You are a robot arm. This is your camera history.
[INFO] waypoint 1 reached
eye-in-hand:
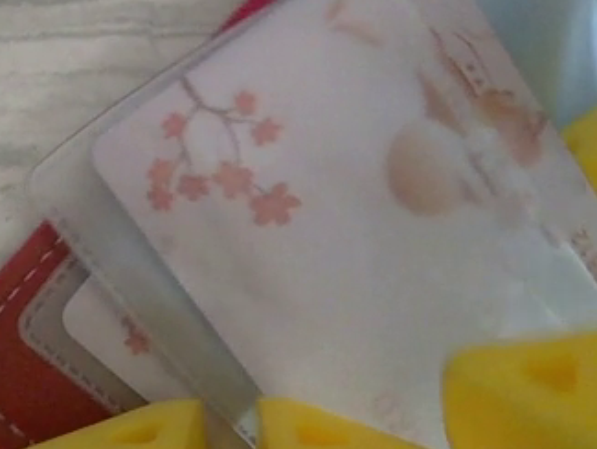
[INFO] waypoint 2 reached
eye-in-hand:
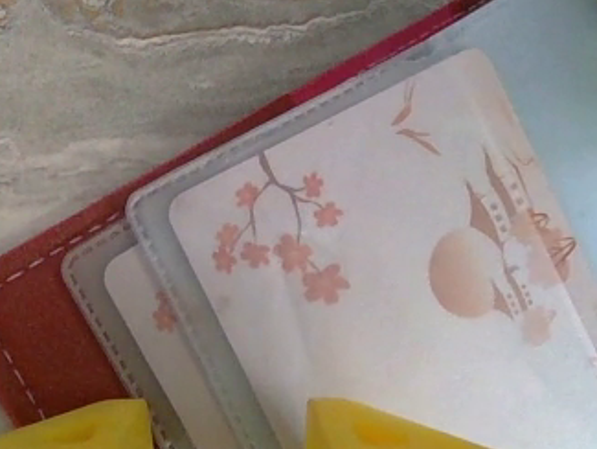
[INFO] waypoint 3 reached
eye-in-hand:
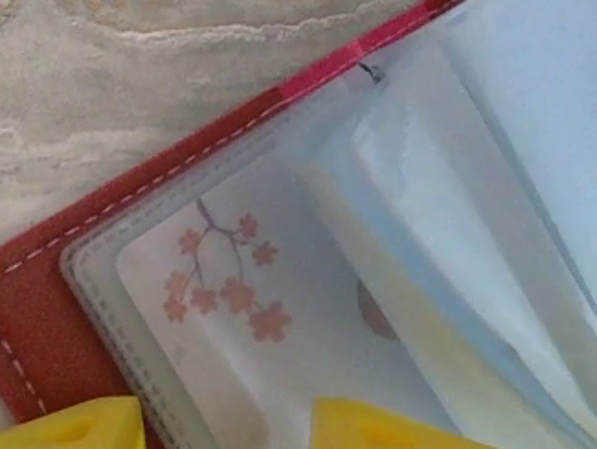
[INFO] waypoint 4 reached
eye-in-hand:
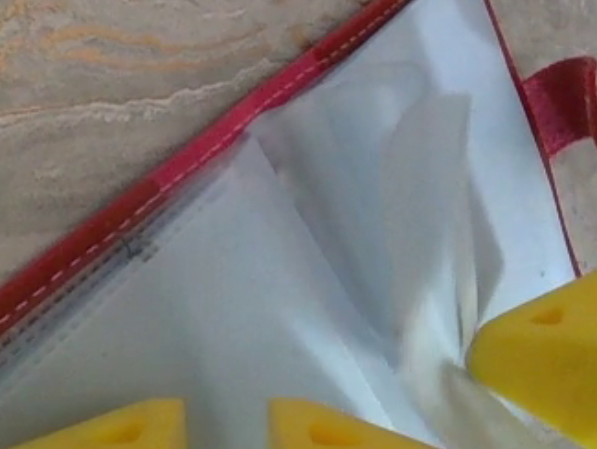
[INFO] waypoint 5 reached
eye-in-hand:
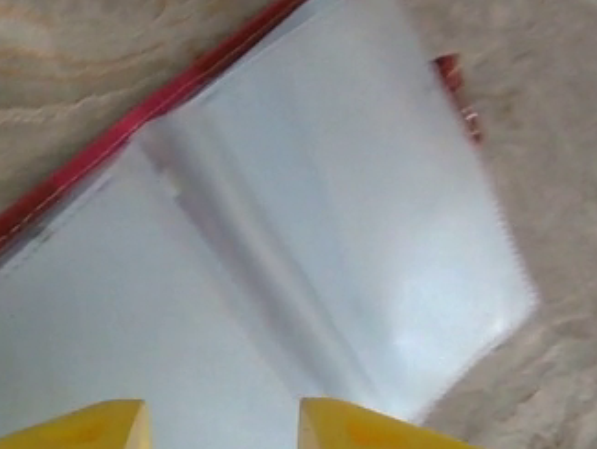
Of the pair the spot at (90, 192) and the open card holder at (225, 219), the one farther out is the open card holder at (225, 219).
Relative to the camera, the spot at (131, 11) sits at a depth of 0.14 m.
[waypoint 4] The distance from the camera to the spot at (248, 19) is 0.12 m.
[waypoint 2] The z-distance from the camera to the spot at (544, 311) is 0.11 m.
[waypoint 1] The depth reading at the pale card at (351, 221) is 0.09 m.
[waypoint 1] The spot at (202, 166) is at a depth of 0.09 m.
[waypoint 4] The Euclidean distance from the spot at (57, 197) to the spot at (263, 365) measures 0.04 m.
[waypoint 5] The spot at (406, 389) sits 0.17 m from the camera.
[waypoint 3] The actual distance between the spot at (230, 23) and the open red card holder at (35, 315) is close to 0.06 m.
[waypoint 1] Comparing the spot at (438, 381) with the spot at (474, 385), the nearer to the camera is the spot at (474, 385).
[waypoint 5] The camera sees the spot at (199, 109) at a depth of 0.14 m.
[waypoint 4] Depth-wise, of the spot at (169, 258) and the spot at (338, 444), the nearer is the spot at (338, 444).
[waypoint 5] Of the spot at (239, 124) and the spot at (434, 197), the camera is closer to the spot at (239, 124).
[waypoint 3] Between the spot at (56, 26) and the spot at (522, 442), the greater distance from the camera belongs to the spot at (522, 442).
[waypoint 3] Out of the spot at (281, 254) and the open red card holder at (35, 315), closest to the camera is the open red card holder at (35, 315).
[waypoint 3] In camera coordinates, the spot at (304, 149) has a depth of 0.11 m.
